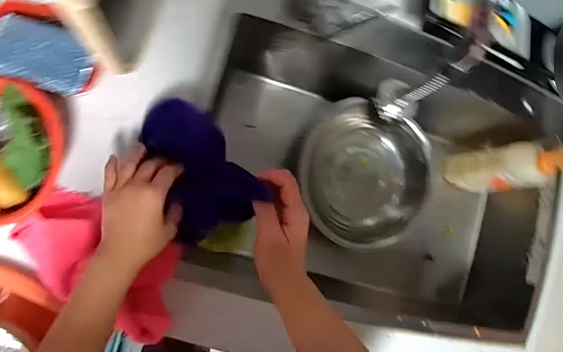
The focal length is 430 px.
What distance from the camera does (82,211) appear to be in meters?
0.48

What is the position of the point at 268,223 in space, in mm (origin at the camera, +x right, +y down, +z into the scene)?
(-11, 45, 406)

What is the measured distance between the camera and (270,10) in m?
0.59

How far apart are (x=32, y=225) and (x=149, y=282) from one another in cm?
16.5

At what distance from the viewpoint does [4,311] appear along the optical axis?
1.925ft

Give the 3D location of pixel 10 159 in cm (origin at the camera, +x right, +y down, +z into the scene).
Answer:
(-32.3, -1.5, 44.7)

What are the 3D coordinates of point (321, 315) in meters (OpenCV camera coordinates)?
(0.042, 0.132, 0.398)

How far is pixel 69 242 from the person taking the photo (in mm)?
477

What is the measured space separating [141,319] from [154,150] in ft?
0.69

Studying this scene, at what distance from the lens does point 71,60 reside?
0.47 metres

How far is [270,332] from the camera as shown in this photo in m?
0.58

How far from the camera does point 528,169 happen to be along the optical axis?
64.6cm

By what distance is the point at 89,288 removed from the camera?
0.36 m

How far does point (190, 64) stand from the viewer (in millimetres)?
578
